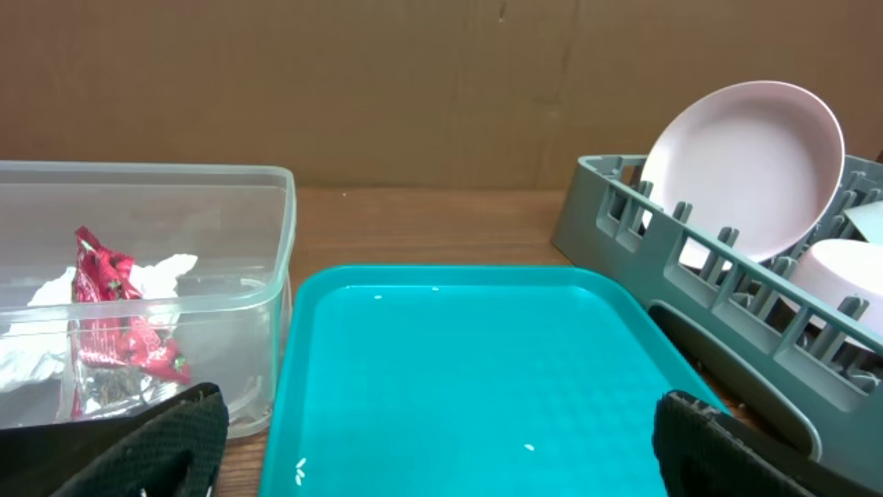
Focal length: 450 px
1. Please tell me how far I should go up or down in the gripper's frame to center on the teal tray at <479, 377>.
The gripper should go 15.5 cm down.
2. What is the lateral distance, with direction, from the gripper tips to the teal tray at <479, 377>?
Roughly 2.7 cm to the right.
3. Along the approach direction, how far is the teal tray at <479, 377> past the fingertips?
Approx. 18.3 cm.
